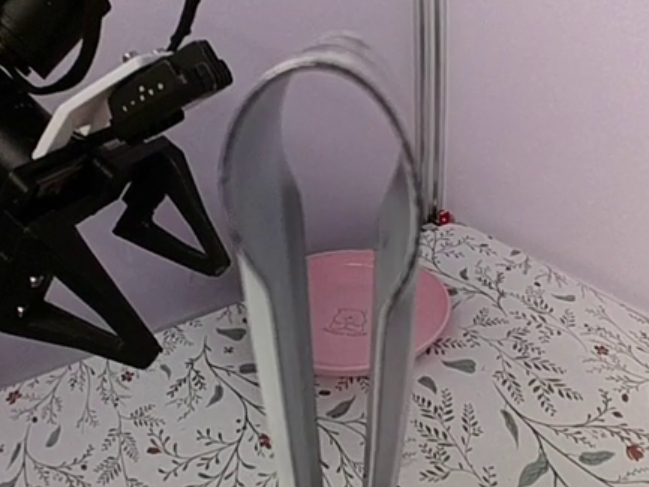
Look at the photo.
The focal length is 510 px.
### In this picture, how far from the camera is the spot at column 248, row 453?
About 36.8 cm from the camera.

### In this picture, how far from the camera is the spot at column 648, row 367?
About 40.3 cm from the camera.

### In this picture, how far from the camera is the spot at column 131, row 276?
About 54.8 cm from the camera.

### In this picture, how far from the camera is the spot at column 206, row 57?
About 20.2 cm from the camera.

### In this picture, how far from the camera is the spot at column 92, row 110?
About 20.8 cm from the camera.

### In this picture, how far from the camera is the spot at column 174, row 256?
About 30.5 cm from the camera.

